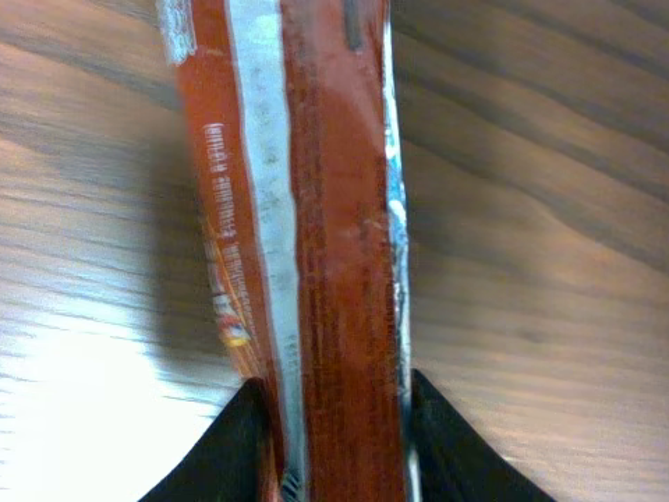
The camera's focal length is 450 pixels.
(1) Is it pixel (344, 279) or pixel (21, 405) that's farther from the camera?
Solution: pixel (21, 405)
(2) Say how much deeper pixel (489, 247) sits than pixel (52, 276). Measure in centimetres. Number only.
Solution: 2.1
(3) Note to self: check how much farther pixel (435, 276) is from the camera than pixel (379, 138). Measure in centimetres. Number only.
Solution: 4.3
